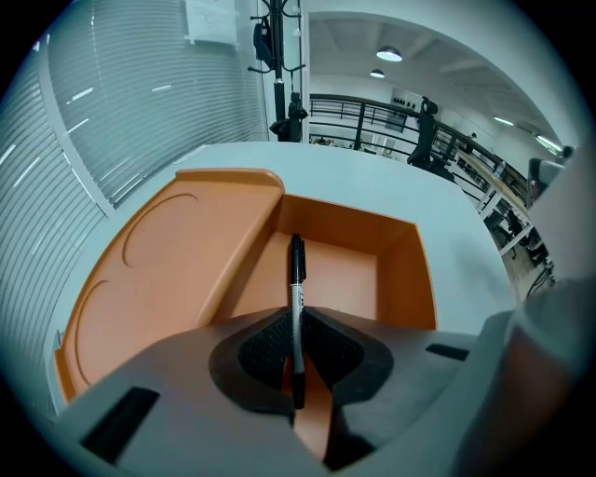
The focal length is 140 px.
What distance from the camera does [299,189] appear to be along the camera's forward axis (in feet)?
0.757

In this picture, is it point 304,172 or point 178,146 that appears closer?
point 304,172

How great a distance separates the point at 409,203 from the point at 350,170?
138mm

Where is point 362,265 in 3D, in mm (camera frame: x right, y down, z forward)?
(71, 28, 140)

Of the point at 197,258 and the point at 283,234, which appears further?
the point at 283,234

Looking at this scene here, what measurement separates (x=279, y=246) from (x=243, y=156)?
13.11 inches

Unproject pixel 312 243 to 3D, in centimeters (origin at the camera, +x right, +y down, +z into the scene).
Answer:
(1.8, 0.5, 15.5)

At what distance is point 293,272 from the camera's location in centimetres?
12.6

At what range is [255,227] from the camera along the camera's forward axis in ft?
0.287

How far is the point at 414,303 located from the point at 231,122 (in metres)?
0.998

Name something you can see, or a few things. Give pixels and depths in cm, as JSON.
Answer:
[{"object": "pen", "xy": [298, 279], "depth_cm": 12.2}, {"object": "orange box", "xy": [403, 271], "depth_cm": 10.4}]

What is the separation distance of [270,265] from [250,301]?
3.9 cm

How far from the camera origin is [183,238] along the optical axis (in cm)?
8.1

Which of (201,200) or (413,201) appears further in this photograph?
(413,201)

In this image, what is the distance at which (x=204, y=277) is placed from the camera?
2.62 inches

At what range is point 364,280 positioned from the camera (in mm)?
131

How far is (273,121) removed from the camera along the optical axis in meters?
0.876

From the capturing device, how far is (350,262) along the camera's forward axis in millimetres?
143
